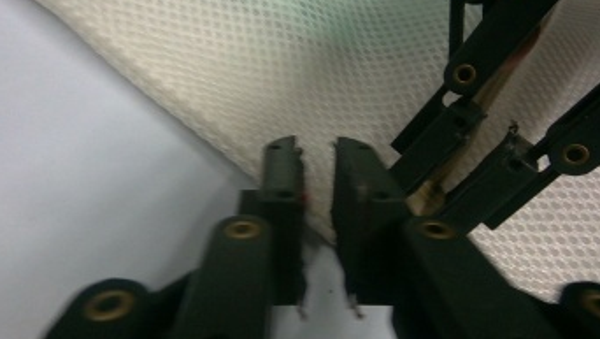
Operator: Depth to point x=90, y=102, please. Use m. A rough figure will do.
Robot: 0.13 metres.
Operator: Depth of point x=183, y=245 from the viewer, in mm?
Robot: 116 millimetres.
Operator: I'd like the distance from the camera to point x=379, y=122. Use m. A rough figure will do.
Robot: 0.15 metres.
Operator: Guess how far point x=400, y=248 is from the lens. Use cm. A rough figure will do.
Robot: 7 centimetres.
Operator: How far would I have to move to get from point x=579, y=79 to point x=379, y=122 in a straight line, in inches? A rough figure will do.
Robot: 4 inches.
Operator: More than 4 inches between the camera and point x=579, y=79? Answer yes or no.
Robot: Yes.
